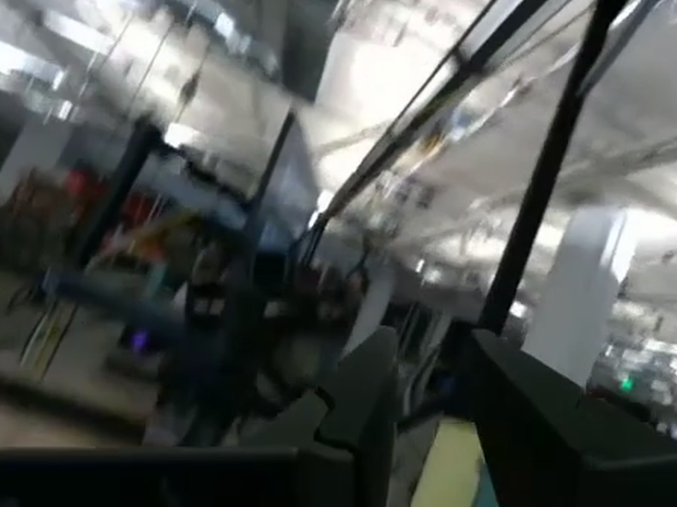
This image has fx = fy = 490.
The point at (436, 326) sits 178.6 inches from the camera.
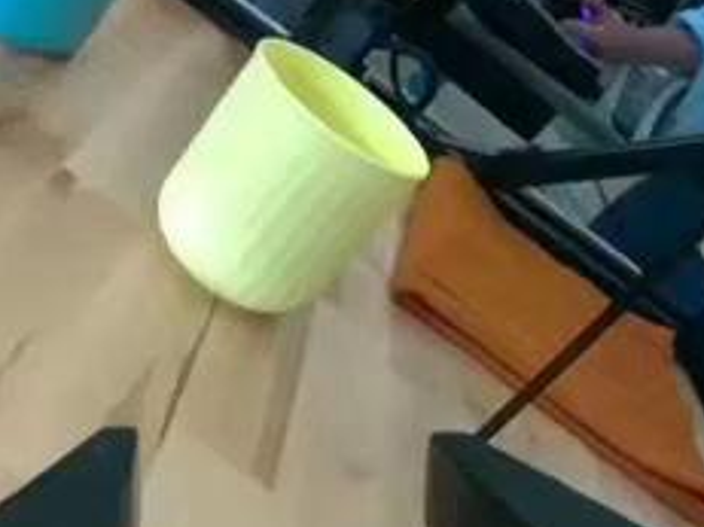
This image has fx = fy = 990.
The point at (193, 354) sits 14.9 inches from the camera.
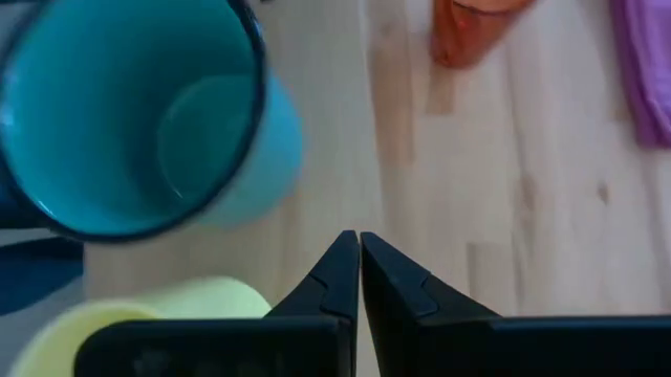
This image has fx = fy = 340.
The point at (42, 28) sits 5.2 inches from the camera.
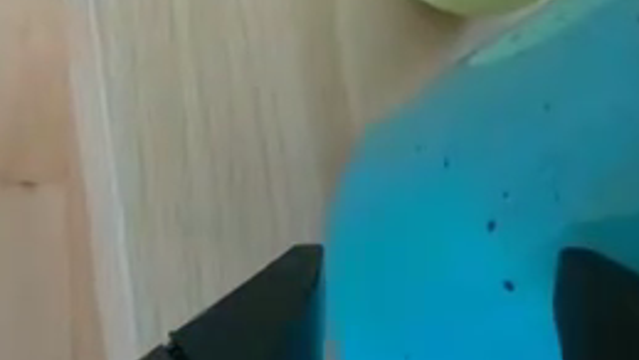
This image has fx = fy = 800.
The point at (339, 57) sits 7.5 inches from the camera.
